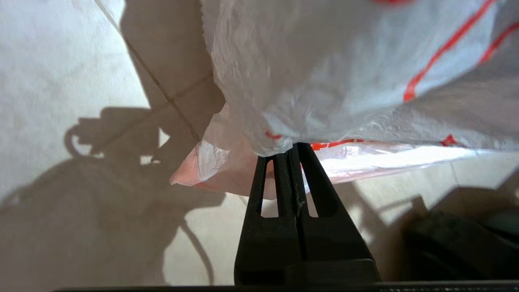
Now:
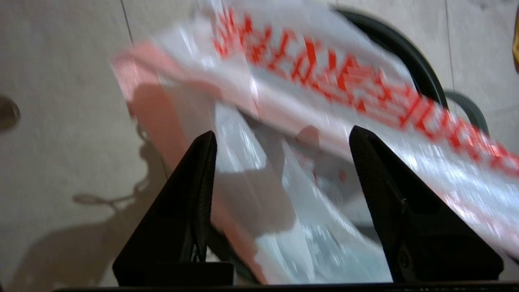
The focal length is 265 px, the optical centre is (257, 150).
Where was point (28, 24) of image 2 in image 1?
out of view
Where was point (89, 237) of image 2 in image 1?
[73, 226]
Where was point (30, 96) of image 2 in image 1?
out of view
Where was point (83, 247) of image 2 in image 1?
[71, 246]
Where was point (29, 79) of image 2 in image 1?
out of view
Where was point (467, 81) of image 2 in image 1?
out of view
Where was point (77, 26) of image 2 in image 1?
out of view
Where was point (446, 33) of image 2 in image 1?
out of view
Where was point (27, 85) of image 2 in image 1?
out of view
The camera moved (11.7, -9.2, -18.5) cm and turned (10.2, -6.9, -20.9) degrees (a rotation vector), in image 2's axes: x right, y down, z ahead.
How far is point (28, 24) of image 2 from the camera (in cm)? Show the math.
In image 1: out of view, so can't triangulate
Depth ≈ 39.9 cm
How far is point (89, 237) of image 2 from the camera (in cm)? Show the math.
In image 1: (73, 226)
Lens distortion: small
With the camera's turn undone = (73, 226) rotated by (-10.2, 6.9, 20.9) degrees = (87, 206)
Disparity in y = 206 − 237 = -31 px
Pixels from centre = 206 − 150 = 56 px
Depth = (focal length × move down − pixels from centre × move ahead) / disparity = (265 × (-9.2) − 56 × (-18.5)) / (-31) = (-2438 − (-1036)) / (-31) = -1402 / (-31) = 45.2 cm
